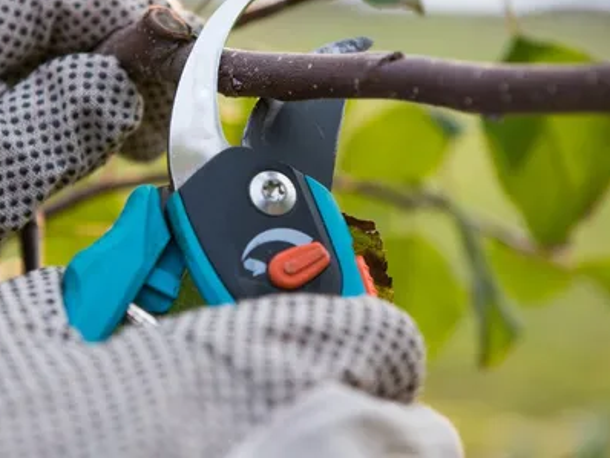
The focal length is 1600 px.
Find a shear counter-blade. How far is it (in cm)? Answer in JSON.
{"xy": [203, 94], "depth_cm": 45.2}
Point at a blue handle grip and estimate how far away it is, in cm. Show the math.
Pixel: (115, 267)
Opposite edges: (78, 331), (158, 193)
Size in the image = √((158 - 78)² + (331 - 193)²) = 160 px
True size ≈ 4.2 cm
Distance from the camera = focal length · true size / size in the image = 1600 · 4.2 / 160 = 42.0 cm
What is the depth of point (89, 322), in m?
0.416
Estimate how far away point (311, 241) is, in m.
0.434
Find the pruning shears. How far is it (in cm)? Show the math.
Pixel: (223, 207)
Opposite edges: (91, 339), (333, 100)
Size in the image = √((333 - 91)² + (339 - 100)²) = 340 px
True size ≈ 9.2 cm
Distance from the camera = focal length · true size / size in the image = 1600 · 9.2 / 340 = 43.3 cm
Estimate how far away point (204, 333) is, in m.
0.399
